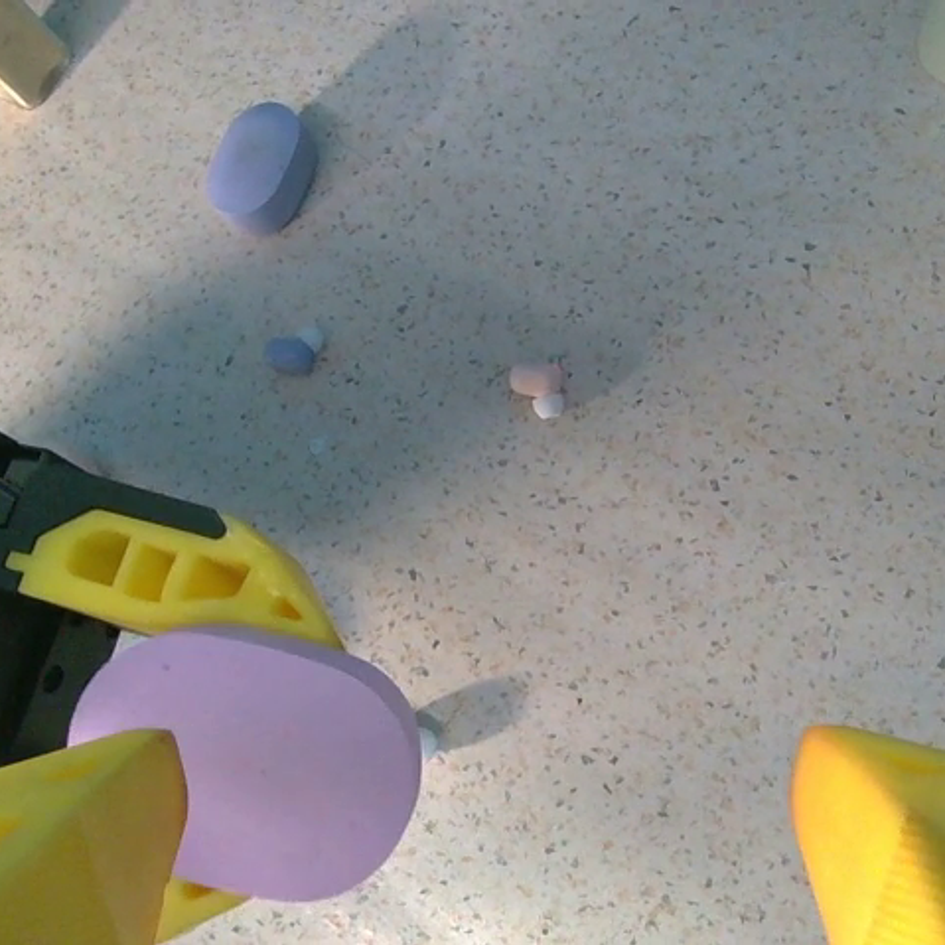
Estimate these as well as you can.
The pink earbud @ (531,377), as compared with the blue-violet case @ (259,166), is found further to the right in the image.
the on-screen vertical direction for getting the blue-violet case @ (259,166) to the pink earbud @ (531,377) is down
With the camera unmoved, the horizontal direction the purple earbud @ (290,356) must move in to be centred is right.
Sliding the purple earbud @ (290,356) over to the blue-violet case @ (259,166) would move it in the image in this vertical direction: up.
